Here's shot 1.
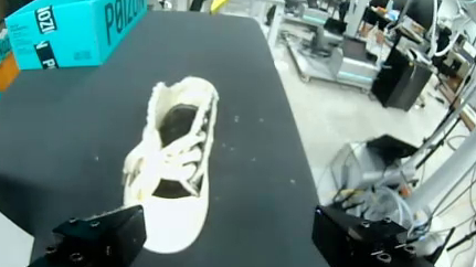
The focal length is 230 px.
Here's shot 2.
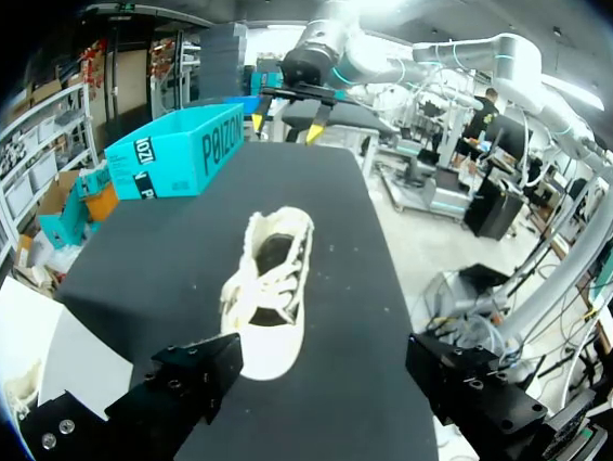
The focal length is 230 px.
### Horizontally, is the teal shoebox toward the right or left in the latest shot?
left

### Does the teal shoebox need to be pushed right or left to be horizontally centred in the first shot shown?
right

